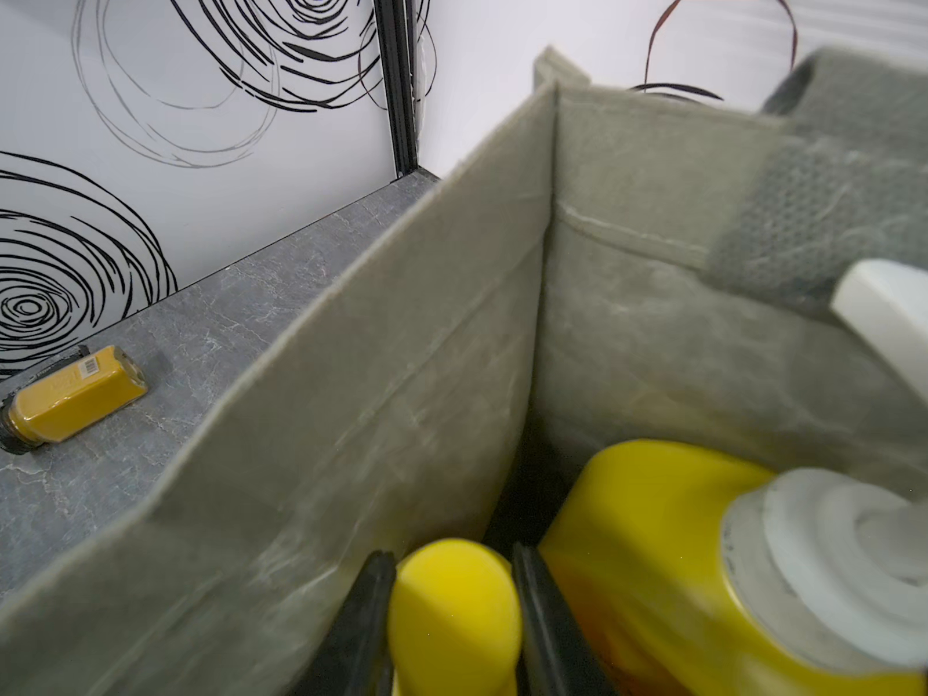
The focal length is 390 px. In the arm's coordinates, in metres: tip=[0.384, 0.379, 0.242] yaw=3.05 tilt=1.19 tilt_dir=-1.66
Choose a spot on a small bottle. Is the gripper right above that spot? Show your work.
Small bottle: pixel (453, 608)
Going straight down, the gripper lands at: (453, 568)
Gap right in the picture ≈ 0.001 m
Gap up in the picture ≈ -0.011 m
Picture right, in the arm's axes = (cos(yaw), sin(yaw)) = (cos(3.05), sin(3.05)) = (-0.996, 0.091)
Picture up, in the arm's axes = (-sin(yaw), cos(yaw)) = (-0.091, -0.996)
Move = gap right · picture right + gap up · picture up = 0.001 · (-0.996, 0.091) + (-0.011) · (-0.091, -0.996) = (0.000, 0.011) m
Target = tip + move = (0.384, 0.379) + (0.000, 0.011) = (0.384, 0.390) m
Distance to move = √(0.000² + 0.011²) = 0.011 m
Lined up (within 0.02 m)? 0.011 < 0.02, so yes
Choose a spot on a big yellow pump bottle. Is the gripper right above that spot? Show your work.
Big yellow pump bottle: pixel (658, 573)
Going straight down, the gripper lands at: (453, 568)
Gap right in the picture ≈ 0.056 m
Gap up in the picture ≈ 0.002 m
Picture right, in the arm's axes = (cos(yaw), sin(yaw)) = (cos(3.05), sin(3.05)) = (-0.996, 0.091)
Picture up, in the arm's axes = (-sin(yaw), cos(yaw)) = (-0.091, -0.996)
Move = gap right · picture right + gap up · picture up = 0.056 · (-0.996, 0.091) + 0.002 · (-0.091, -0.996) = (-0.056, 0.003) m
Target = tip + move = (0.384, 0.379) + (-0.056, 0.003) = (0.328, 0.382) m
Distance to move = √((-0.056)² + 0.003²) = 0.056 m
Lined up (within 0.02 m)? 0.056 ≥ 0.02, so no
